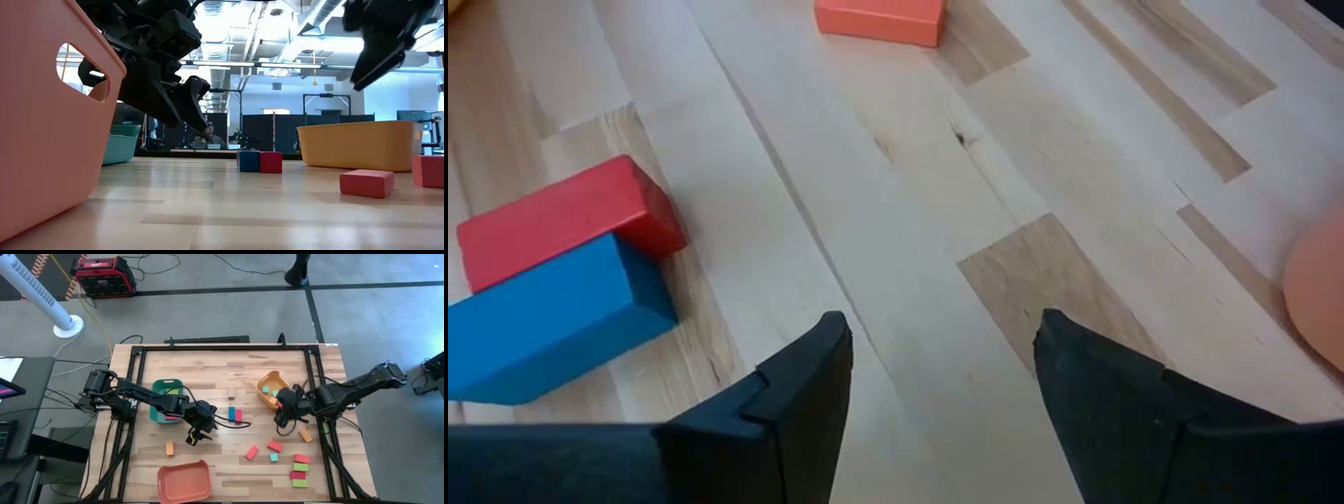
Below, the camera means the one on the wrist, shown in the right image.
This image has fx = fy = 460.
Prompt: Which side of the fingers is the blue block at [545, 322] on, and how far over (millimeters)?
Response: Around 121 millimeters to the left.

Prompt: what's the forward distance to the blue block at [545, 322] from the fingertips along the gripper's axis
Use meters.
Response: About 0.028 meters, forward only.

